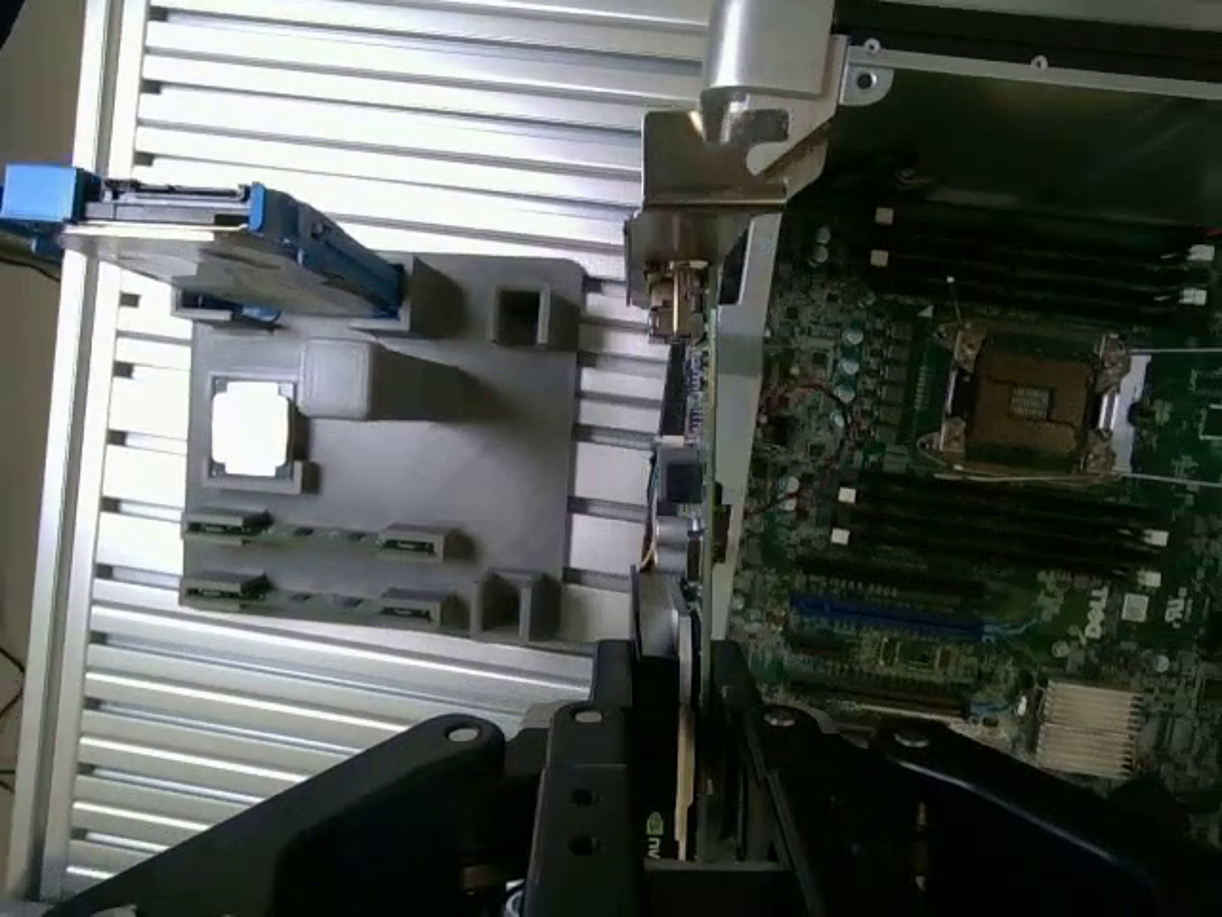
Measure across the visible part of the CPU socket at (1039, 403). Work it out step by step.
Physical size ≈ 7.8 cm
Edges: (948, 394), (1114, 411)
Size in the image = √((1114 − 948)² + (411 − 394)²) = 167 px
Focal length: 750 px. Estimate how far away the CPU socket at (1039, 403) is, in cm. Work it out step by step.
Distance from the camera = focal length × physical size ÷ size in the image = 750 × 7.8 ÷ 167 = 35.0 cm
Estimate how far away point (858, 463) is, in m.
0.379
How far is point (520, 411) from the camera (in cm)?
40.8
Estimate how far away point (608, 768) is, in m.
0.095
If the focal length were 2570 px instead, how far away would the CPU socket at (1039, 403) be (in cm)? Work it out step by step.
Distance from the camera = focal length × physical size ÷ size in the image = 2570 × 7.8 ÷ 167 = 120.0 cm
